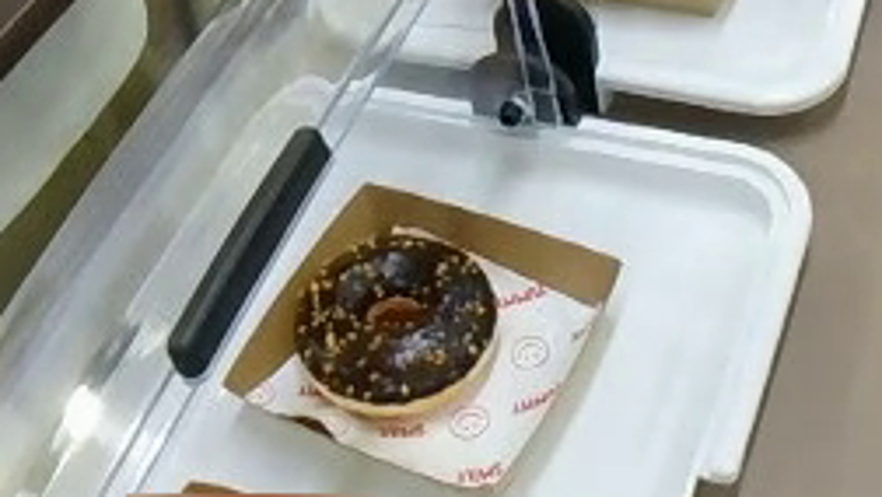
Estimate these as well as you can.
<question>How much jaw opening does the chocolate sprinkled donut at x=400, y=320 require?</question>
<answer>9.3 centimeters</answer>
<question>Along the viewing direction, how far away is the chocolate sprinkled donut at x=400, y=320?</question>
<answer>56.9 centimeters</answer>
